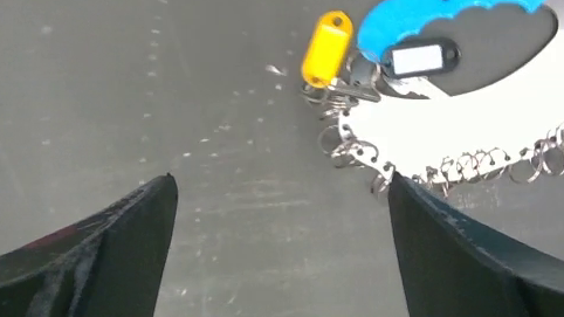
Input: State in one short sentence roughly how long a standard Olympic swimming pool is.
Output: An Olympic swimming pool is 50 metres long.
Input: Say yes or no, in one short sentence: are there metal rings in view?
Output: Yes, there are several metal rings along the edge of the white piece.
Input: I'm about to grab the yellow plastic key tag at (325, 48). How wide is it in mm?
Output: Around 25mm, I'd say.
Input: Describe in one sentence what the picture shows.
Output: Two dark gripper fingers reach over a dark grey surface, where a yellow tag, a black tag with a white label, a blue object and a white piece lined with metal rings lie together at the upper right.
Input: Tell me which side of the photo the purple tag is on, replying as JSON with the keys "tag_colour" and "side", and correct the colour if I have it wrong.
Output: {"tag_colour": "yellow, not purple", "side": "right of centre, near the top"}
